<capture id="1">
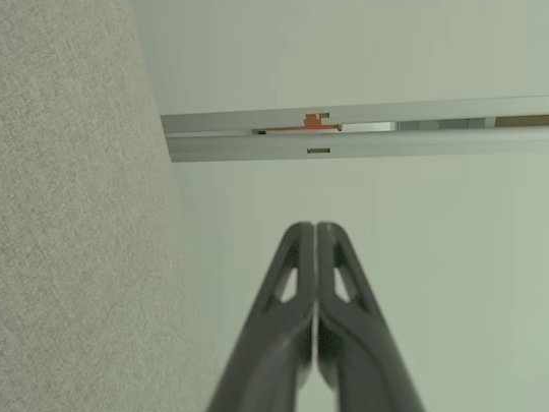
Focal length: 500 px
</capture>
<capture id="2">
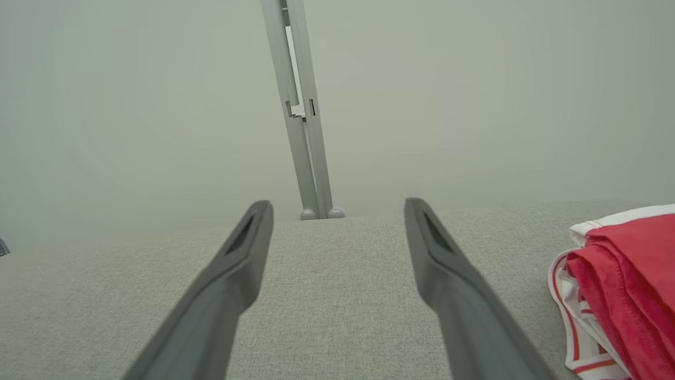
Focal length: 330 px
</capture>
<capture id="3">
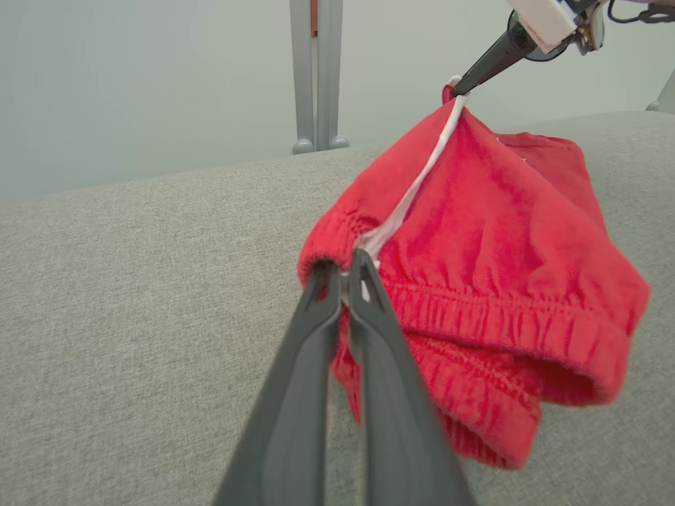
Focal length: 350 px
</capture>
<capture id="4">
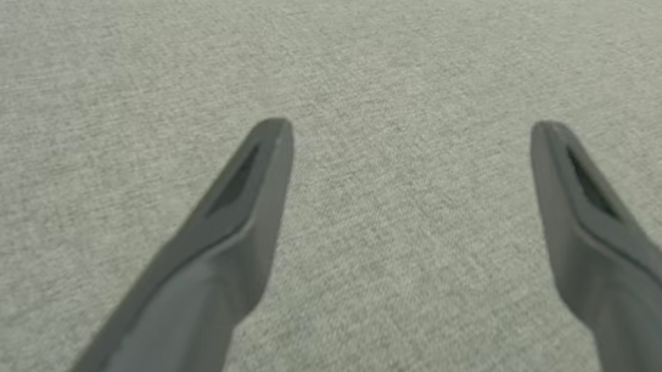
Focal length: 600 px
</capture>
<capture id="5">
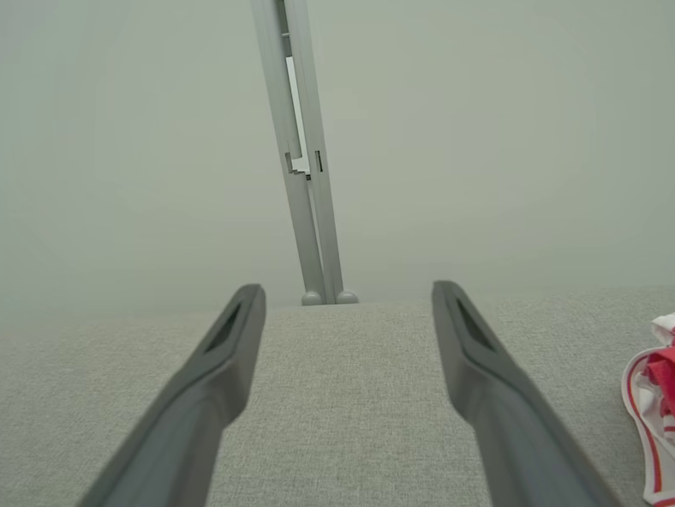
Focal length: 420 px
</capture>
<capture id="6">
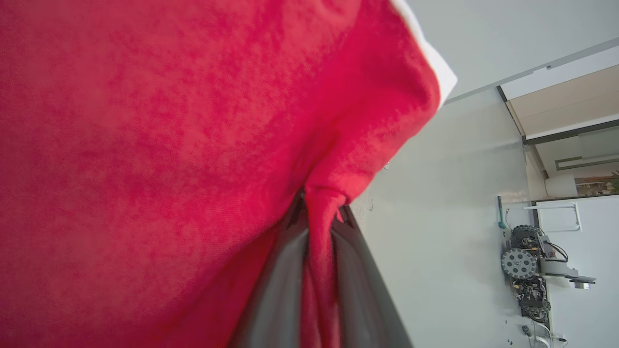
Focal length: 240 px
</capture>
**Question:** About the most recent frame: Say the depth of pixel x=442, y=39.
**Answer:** Pixel x=442, y=39 sits about 56.4 centimetres away.

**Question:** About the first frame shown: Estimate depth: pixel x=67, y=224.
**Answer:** Maybe 26.5 centimetres.

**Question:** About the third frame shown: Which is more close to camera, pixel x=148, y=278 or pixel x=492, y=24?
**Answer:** Pixel x=148, y=278, I think.

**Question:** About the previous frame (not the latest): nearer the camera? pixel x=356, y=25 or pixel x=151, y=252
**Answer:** It's pixel x=356, y=25.

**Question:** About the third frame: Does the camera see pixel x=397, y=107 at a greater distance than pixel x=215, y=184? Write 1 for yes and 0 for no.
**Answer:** 1

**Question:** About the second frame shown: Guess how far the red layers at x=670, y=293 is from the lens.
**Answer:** Approximately 18.7 centimetres.

